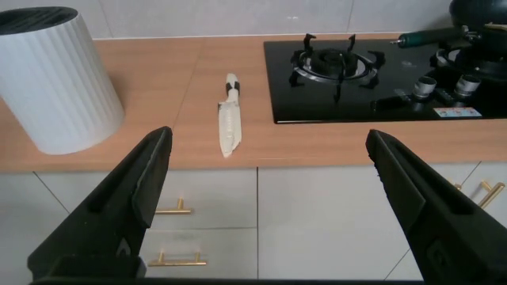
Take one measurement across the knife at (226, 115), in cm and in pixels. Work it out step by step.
Physical size: about 3.9 cm
Edges: (218, 115), (240, 115)
Size in pixels = 240 - 218 = 22 px
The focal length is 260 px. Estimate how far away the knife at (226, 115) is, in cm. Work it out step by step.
Depth = focal length * physical size / size in pixels = 260 * 3.9 / 22 = 46.1 cm
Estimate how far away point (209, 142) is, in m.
0.420
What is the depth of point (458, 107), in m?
0.465
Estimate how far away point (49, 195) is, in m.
0.483
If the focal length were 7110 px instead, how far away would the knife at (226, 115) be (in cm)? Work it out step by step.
Depth = focal length * physical size / size in pixels = 7110 * 3.9 / 22 = 1260.4 cm
